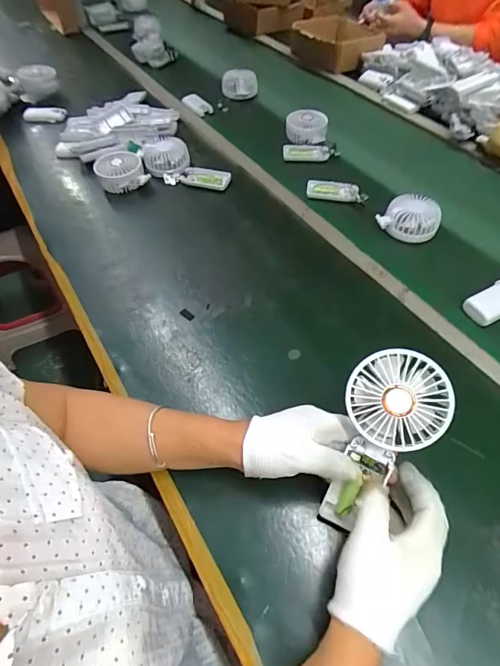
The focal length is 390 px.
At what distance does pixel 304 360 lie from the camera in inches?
20.03

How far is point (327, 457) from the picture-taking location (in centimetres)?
36.4

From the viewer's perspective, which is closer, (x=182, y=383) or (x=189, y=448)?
(x=189, y=448)

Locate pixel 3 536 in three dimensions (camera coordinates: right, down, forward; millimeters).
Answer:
(-140, 116, 220)

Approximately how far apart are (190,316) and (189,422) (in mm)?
201

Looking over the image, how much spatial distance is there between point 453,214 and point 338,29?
2.054ft

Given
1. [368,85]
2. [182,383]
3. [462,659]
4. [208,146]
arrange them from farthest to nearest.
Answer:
[368,85]
[208,146]
[182,383]
[462,659]

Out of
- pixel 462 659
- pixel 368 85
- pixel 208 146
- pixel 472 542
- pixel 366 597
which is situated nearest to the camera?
pixel 366 597

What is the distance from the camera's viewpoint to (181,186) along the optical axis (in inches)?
29.09

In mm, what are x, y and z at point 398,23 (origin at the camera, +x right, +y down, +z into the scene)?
(412, -861, 1072)

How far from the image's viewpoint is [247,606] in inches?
14.36

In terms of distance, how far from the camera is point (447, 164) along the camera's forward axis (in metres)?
0.83

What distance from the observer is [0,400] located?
288 mm

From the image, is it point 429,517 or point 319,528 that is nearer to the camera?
point 429,517

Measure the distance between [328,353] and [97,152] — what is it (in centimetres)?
59.8

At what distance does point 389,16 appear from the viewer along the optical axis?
1052 mm

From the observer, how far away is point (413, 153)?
88.3 centimetres

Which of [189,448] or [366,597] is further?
[189,448]

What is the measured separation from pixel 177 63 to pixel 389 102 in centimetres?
56.0

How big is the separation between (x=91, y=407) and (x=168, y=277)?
25.1 centimetres

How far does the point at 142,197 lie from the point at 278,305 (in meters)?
0.36

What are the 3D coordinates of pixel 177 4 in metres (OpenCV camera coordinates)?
(-0.249, -1.120, 1.316)

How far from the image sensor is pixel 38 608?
0.21 m
